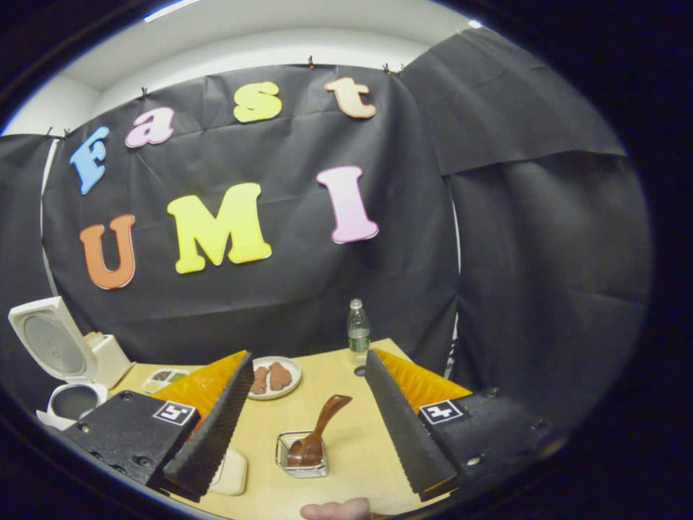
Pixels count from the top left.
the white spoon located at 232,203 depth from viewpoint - Not visible.
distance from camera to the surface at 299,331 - 30.6 inches.
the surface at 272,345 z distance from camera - 29.5 inches.
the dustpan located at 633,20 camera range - No dustpan in this image.
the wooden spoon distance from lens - 10.5 inches.
